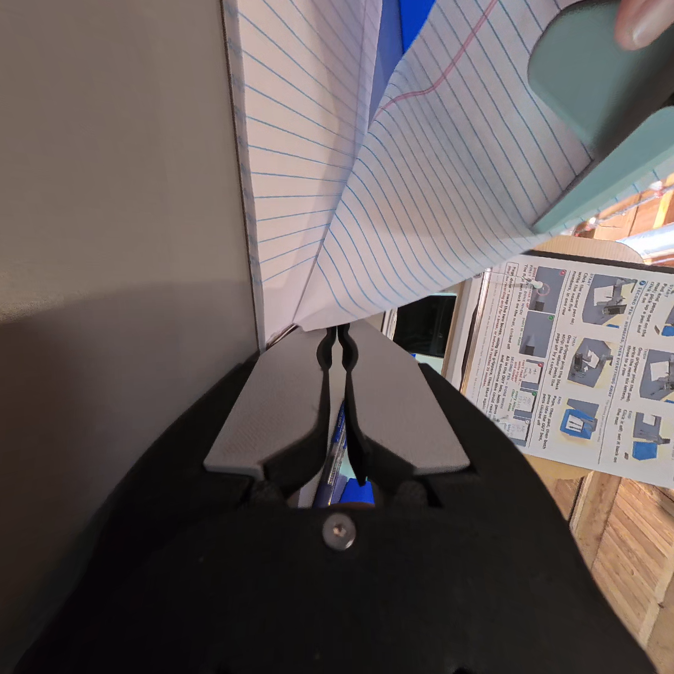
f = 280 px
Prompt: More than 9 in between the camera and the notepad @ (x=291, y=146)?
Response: No.

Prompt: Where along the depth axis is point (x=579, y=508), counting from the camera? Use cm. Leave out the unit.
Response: 365.5

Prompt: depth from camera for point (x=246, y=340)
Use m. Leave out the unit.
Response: 0.101

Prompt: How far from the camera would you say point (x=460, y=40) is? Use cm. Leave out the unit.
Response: 12.9

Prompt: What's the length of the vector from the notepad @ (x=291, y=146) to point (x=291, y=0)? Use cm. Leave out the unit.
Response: 3.8

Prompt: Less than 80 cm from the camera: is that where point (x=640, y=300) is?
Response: Yes.

